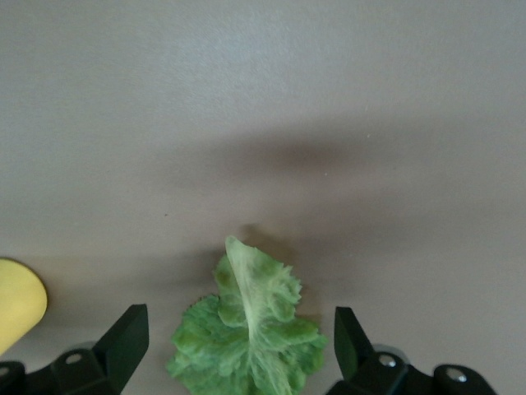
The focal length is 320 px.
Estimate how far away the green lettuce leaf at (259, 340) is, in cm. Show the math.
Physical size ≈ 11.0 cm
Edge pixels: (195, 304), (313, 371)
Size in the image = √((313 − 195)² + (371 − 304)²) = 136 px
Depth = focal length × physical size ÷ size in the image = 320 × 11.0 ÷ 136 = 25.9 cm
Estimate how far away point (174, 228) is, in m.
0.229
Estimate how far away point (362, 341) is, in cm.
11.7
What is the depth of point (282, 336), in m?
0.228
